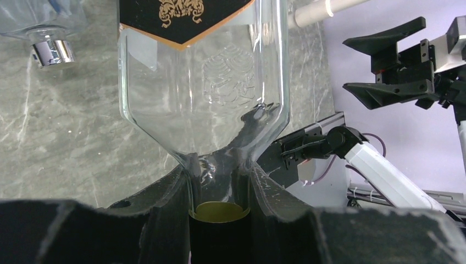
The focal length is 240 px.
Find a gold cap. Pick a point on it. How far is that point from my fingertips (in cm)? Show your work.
Where the fingertips would meet: at (222, 161), depth ≈ 14.9 cm
Gold cap: at (218, 212), depth ≈ 11.2 cm
Ahead = object depth - fingertip depth = 11.2 - 14.9 = -3.7 cm
Right of the fingertips ≈ 0.0 cm
Down from the fingertips ≈ 2.0 cm
Straight-line distance = √(ahead² + right² + down²) = √((-3.7)² + 0.0² + 2.0²) = 4.2 cm
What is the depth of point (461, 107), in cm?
40.3
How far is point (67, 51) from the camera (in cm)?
22.7
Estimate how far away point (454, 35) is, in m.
0.354
